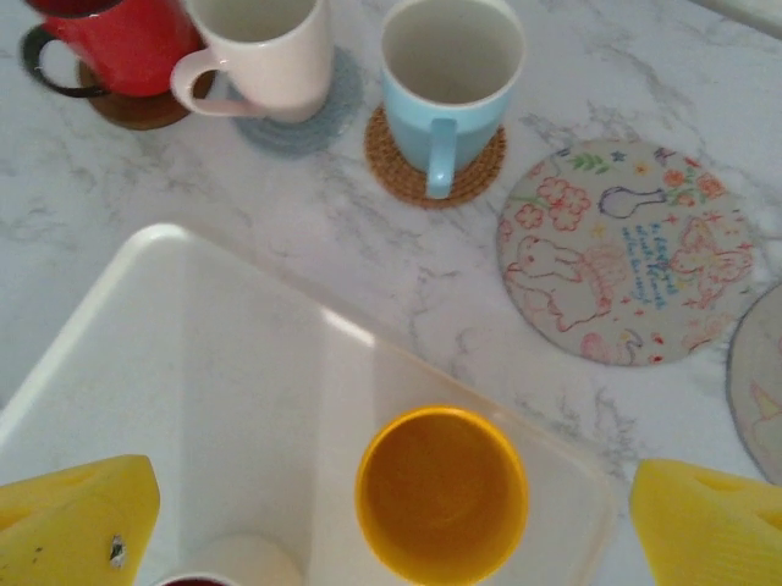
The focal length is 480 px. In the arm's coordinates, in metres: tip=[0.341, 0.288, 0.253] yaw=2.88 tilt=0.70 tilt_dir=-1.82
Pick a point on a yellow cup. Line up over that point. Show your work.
Yellow cup: pixel (441, 481)
Going straight down, the gripper lands at: (397, 447)
Error right in the image ≈ 0.028 m
Error up in the image ≈ -0.021 m
Image right, in the arm's axes = (cos(yaw), sin(yaw)) = (cos(2.88), sin(2.88)) = (-0.966, 0.259)
Image up, in the arm's axes = (-sin(yaw), cos(yaw)) = (-0.259, -0.966)
Move = error right × image right + error up × image up = 0.028 × (-0.966, 0.259) + (-0.021) × (-0.259, -0.966) = (-0.022, 0.028) m
Goal = tip + move = (0.341, 0.288) + (-0.022, 0.028) = (0.319, 0.316) m
Length of the move = √((-0.022)² + 0.028²) = 0.036 m
Lined up to begin with (within 0.02 m)? 0.036 ≥ 0.02, so no
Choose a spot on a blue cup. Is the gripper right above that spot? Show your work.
Blue cup: pixel (455, 54)
Going straight down, the gripper lands at: (397, 447)
Error right in the image ≈ 0.036 m
Error up in the image ≈ 0.243 m
Image right, in the arm's axes = (cos(yaw), sin(yaw)) = (cos(2.88), sin(2.88)) = (-0.966, 0.259)
Image up, in the arm's axes = (-sin(yaw), cos(yaw)) = (-0.259, -0.966)
Move = error right × image right + error up × image up = 0.036 × (-0.966, 0.259) + 0.243 × (-0.259, -0.966) = (-0.098, -0.225) m
Goal = tip + move = (0.341, 0.288) + (-0.098, -0.225) = (0.243, 0.063) m
Length of the move = √((-0.098)² + (-0.225)²) = 0.245 m
Lined up (within 0.02 m)? 0.245 ≥ 0.02, so no
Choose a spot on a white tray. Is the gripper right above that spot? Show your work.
White tray: pixel (193, 363)
Going straight down, the gripper lands at: (397, 447)
Error right in the image ≈ -0.142 m
Error up in the image ≈ 0.054 m
Image right, in the arm's axes = (cos(yaw), sin(yaw)) = (cos(2.88), sin(2.88)) = (-0.966, 0.259)
Image up, in the arm's axes = (-sin(yaw), cos(yaw)) = (-0.259, -0.966)
Move = error right × image right + error up × image up = -0.142 × (-0.966, 0.259) + 0.054 × (-0.259, -0.966) = (0.123, -0.089) m
Goal = tip + move = (0.341, 0.288) + (0.123, -0.089) = (0.464, 0.199) m
Length of the move = √(0.123² + (-0.089)²) = 0.152 m
Lined up (within 0.02 m)? 0.152 ≥ 0.02, so no
